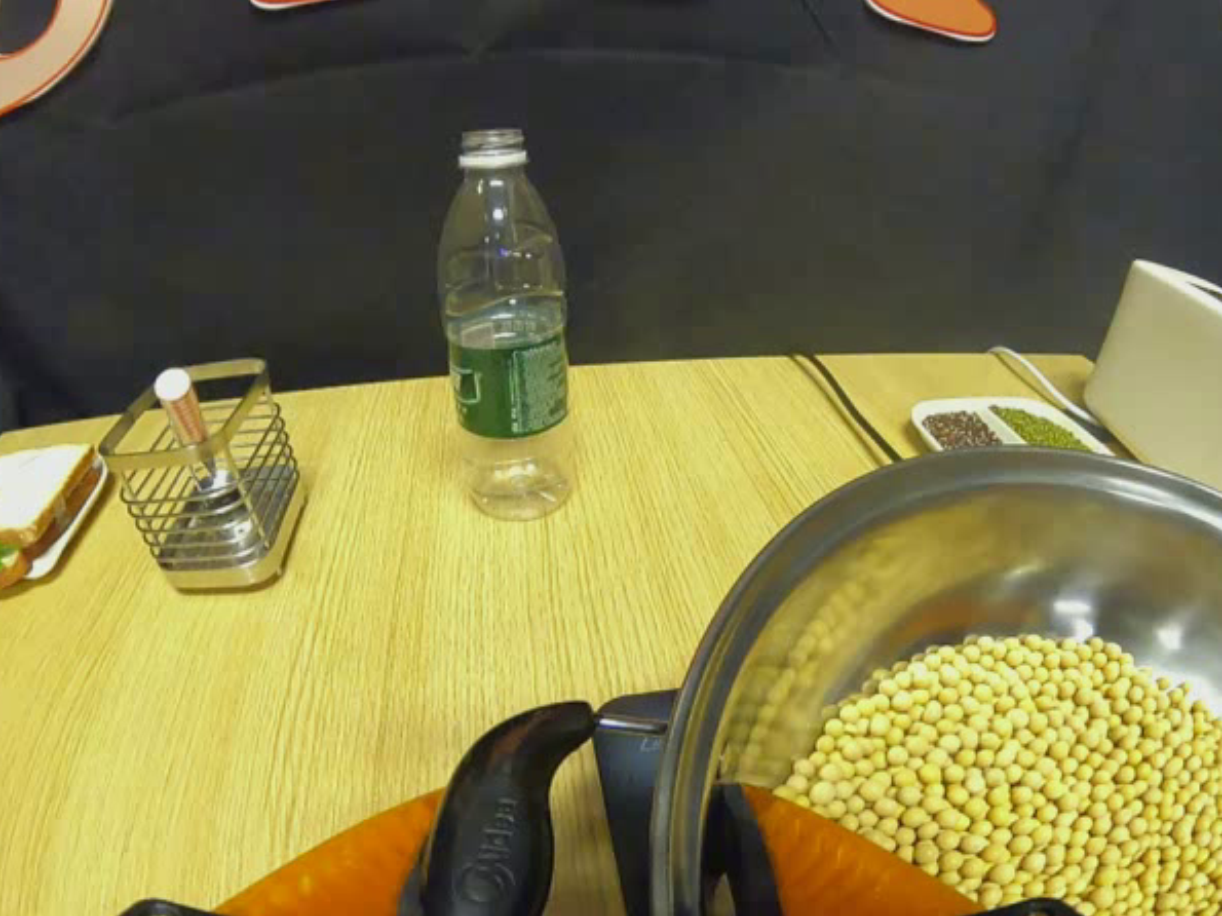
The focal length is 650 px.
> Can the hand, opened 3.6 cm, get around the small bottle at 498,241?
No
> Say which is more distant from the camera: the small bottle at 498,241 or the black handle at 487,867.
The small bottle
